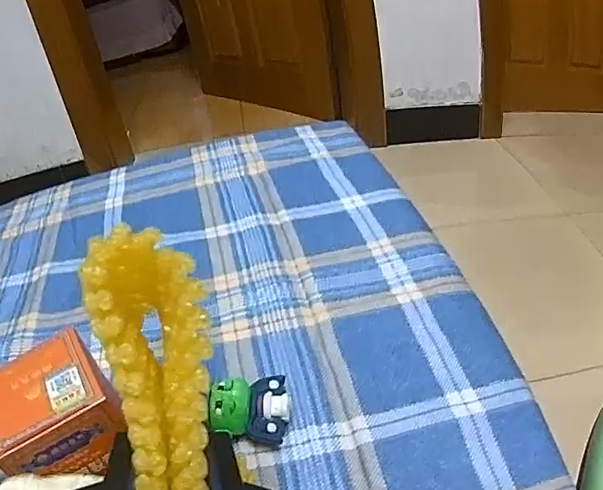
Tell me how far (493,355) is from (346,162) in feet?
0.60

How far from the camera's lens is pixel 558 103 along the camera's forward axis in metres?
1.83

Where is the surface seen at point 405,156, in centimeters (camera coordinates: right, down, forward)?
(34.3, -28.7, 156.9)

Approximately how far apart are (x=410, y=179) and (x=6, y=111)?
127.4 cm

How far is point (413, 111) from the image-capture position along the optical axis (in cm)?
158.1

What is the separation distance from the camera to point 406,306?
0.23 m

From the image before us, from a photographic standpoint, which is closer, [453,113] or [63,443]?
[63,443]

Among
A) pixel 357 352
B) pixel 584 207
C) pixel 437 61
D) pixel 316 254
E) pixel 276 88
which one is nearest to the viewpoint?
pixel 357 352

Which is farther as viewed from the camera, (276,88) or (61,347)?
(276,88)

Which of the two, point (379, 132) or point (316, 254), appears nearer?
point (316, 254)

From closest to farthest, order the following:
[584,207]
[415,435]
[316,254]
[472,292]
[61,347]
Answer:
[61,347]
[415,435]
[472,292]
[316,254]
[584,207]

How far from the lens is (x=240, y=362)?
0.699ft

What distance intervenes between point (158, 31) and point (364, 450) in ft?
10.88

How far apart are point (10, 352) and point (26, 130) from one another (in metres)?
1.45

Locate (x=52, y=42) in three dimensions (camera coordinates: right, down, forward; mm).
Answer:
(-692, -638, 1267)

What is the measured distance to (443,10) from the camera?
1.40 meters

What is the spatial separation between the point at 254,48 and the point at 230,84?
0.885 ft

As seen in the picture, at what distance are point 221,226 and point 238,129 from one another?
164.6 cm

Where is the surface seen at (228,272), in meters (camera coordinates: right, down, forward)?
(-0.039, 0.015, 0.264)

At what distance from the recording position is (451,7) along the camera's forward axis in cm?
139.4

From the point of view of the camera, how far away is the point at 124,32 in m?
2.94

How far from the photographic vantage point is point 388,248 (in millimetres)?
268

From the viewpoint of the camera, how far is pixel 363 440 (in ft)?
0.58
